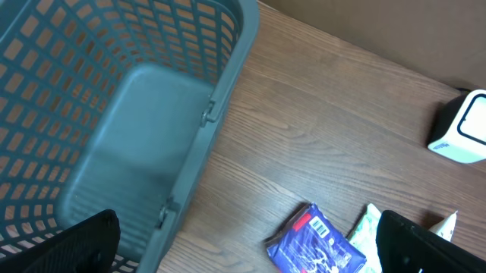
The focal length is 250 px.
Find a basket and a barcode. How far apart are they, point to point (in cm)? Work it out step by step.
Basket: at (120, 68), depth ≈ 49.4 cm
Barcode: at (316, 223), depth ≈ 42.4 cm
Difference across the image ≈ 47.2 cm
Depth difference = 49.4 − 42.4 = 7.0 cm
Distance = √(difference across the image² + depth difference²) = √(47.2² + 7.0²) = 47.7 cm
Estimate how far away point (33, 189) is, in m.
0.410
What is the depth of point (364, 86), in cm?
55.4
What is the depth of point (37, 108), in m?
0.359
